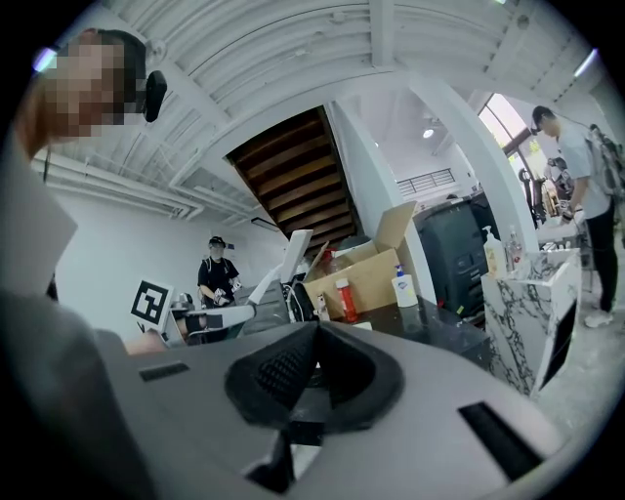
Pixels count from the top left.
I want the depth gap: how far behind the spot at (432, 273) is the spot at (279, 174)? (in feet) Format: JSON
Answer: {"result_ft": 2.9}
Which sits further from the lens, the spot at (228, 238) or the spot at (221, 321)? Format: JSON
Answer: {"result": "spot at (228, 238)"}
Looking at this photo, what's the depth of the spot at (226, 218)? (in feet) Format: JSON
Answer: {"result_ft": 9.5}
